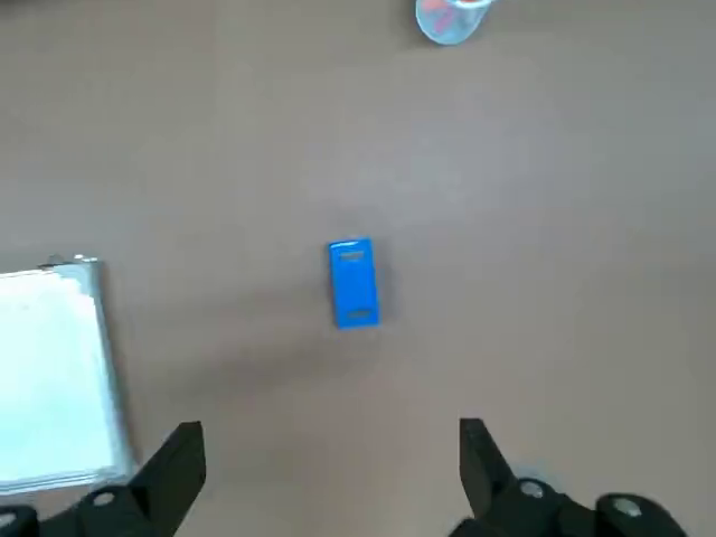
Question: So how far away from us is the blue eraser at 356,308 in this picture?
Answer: about 54 centimeters

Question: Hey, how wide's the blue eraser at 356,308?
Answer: about 5 centimeters

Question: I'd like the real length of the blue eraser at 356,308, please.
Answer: about 11 centimeters

